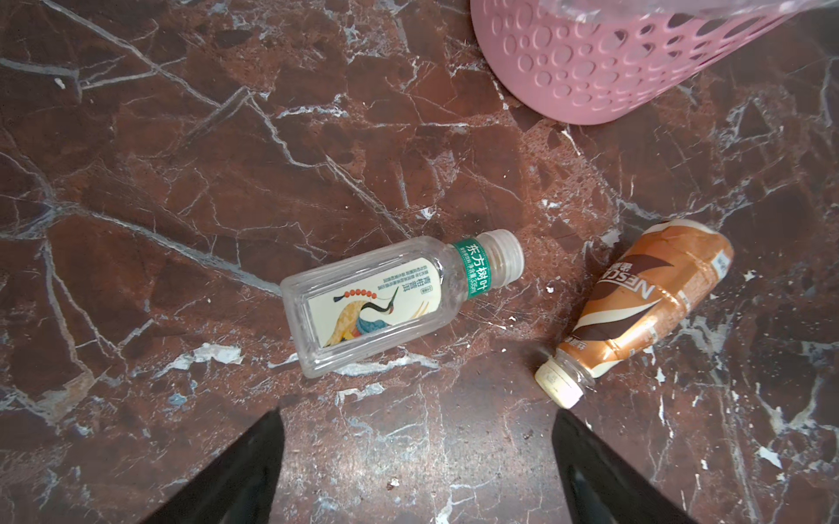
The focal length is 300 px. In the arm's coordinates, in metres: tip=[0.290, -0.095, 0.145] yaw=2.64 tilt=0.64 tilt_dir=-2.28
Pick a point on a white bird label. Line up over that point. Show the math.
White bird label: at (386, 304)
Where the gripper would land: (387, 360)
Gap right in the picture ~ -0.006 m
Gap up in the picture ~ 0.039 m
Picture right, in the arm's axes = (cos(yaw), sin(yaw)) = (cos(2.64), sin(2.64)) = (-0.877, 0.481)
Picture up, in the arm's axes = (-sin(yaw), cos(yaw)) = (-0.481, -0.877)
Move = gap right * picture right + gap up * picture up = -0.006 * (-0.877, 0.481) + 0.039 * (-0.481, -0.877) = (-0.013, -0.037) m
New position = tip + move = (0.290, -0.095) + (-0.013, -0.037) = (0.277, -0.132) m
Length of the move = sqrt((-0.013)**2 + (-0.037)**2) = 0.039 m
Lined up already (within 0.02 m)? 0.039 >= 0.02, so no
